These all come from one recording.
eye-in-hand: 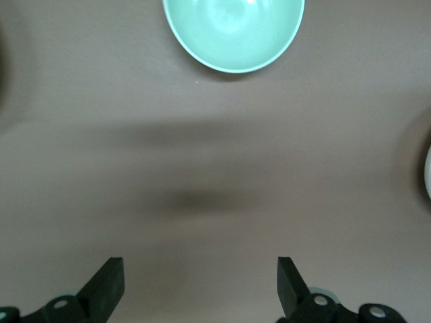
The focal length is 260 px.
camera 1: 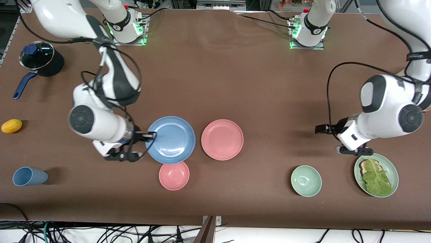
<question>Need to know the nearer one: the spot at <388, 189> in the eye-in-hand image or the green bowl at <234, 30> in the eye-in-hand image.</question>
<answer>green bowl at <234, 30> in the eye-in-hand image</answer>
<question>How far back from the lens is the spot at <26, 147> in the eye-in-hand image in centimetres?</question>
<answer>30.0</answer>
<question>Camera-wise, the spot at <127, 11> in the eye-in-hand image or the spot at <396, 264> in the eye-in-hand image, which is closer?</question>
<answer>spot at <127, 11> in the eye-in-hand image</answer>
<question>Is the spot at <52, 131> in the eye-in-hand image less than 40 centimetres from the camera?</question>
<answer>yes</answer>
